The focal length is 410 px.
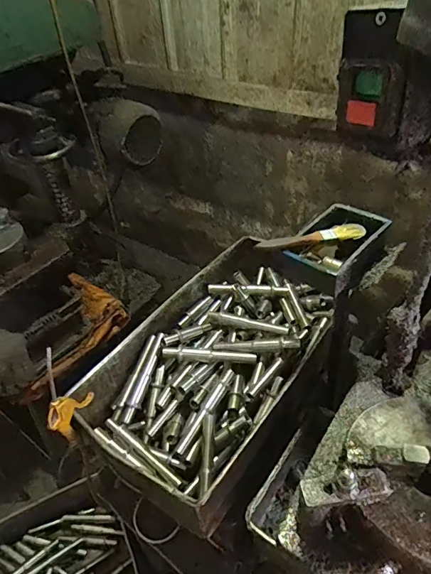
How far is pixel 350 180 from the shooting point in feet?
4.419

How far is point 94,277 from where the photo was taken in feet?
4.676

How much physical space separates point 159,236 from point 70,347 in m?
1.086

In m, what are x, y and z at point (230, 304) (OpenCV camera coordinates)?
(0.034, 0.041, 0.968)

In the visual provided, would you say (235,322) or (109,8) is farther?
(109,8)

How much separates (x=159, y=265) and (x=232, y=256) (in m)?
1.253

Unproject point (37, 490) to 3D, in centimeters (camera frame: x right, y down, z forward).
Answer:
(-60.1, 68.8, 138.9)

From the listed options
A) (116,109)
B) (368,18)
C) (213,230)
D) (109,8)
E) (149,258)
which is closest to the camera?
(368,18)

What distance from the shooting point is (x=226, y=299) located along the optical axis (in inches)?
39.07

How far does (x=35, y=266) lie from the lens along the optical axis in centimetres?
114.0

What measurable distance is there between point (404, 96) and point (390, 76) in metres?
0.016

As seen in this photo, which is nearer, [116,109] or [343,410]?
[343,410]

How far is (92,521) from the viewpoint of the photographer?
1.269m

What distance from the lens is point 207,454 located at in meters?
0.712

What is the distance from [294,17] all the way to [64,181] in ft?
2.616

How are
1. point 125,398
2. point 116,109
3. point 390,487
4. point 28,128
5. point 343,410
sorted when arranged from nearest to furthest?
point 390,487 → point 343,410 → point 125,398 → point 28,128 → point 116,109

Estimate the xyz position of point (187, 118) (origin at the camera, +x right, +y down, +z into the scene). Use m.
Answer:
(-0.110, -0.659, 1.612)

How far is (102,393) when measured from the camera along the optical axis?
0.805 meters

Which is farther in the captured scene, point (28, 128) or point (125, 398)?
point (28, 128)

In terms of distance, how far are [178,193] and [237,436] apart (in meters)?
1.433

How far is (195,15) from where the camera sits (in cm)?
129.0

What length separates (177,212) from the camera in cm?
203.1

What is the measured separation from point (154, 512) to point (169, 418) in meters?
0.236
